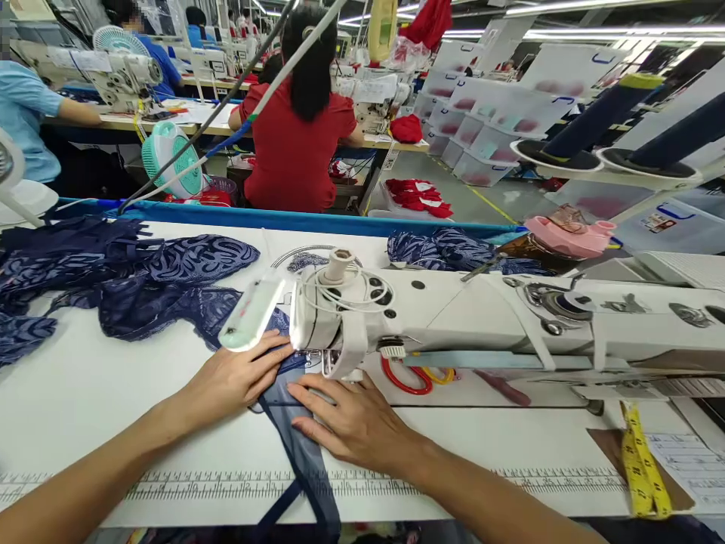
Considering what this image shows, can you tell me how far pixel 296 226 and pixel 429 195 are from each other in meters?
1.27

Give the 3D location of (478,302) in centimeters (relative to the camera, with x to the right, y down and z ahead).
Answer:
(8.5, 3.0, 20.8)

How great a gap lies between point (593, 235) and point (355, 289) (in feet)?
1.60

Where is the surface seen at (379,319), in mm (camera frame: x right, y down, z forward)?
(11, 44, 174)

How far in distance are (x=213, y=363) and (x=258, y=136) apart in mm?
931

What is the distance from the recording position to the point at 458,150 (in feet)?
10.31

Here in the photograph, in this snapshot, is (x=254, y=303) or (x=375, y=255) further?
(x=375, y=255)

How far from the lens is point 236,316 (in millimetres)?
150

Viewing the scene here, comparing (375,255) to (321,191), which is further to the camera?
(321,191)

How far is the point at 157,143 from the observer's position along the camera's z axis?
25.43 inches

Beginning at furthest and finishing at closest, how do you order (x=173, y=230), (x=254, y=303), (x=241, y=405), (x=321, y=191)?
(x=321, y=191)
(x=173, y=230)
(x=241, y=405)
(x=254, y=303)

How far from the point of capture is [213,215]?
0.54 meters

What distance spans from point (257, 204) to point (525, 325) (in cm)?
99.1

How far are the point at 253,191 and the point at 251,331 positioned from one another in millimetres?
953

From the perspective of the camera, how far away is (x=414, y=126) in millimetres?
1144

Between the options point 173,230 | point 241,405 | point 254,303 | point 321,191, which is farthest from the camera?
point 321,191

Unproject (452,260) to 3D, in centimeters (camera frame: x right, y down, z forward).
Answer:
(13.2, -2.3, 40.7)

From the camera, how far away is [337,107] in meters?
0.78

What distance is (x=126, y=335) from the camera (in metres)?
0.25

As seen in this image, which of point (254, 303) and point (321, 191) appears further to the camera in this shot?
point (321, 191)

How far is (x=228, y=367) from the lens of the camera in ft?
0.82

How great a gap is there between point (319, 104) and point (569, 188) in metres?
2.45

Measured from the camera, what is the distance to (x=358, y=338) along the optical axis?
0.422 ft
